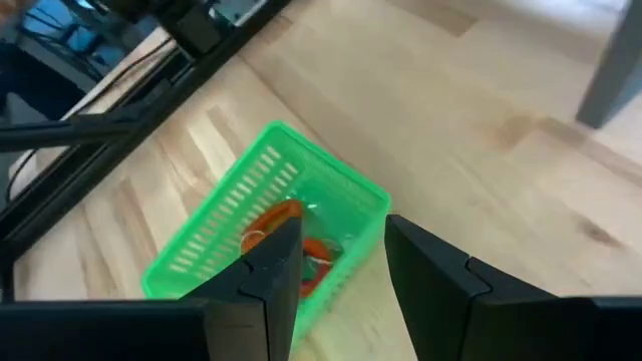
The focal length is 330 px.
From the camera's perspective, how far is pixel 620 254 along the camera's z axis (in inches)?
7.01

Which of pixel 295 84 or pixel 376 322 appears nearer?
pixel 376 322

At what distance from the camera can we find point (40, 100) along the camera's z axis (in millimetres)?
1341

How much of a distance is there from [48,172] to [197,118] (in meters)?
0.213

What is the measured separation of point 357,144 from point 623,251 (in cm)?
17.8

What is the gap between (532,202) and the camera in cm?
20.5

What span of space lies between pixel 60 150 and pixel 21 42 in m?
1.062

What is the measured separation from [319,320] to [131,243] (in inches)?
8.61

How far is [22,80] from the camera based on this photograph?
48.76 inches

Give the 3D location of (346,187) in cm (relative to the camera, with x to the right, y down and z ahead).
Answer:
(1.9, 0.5, 22.0)

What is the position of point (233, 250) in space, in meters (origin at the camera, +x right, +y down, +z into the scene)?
(-0.069, 0.058, 0.267)

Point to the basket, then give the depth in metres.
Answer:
[239, 197], 0.249 metres

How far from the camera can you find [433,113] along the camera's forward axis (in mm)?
256

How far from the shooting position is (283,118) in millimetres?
318

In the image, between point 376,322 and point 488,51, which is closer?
point 376,322

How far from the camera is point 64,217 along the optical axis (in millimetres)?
394

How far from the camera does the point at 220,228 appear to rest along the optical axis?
0.819 feet

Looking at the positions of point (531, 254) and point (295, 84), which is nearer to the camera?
point (531, 254)
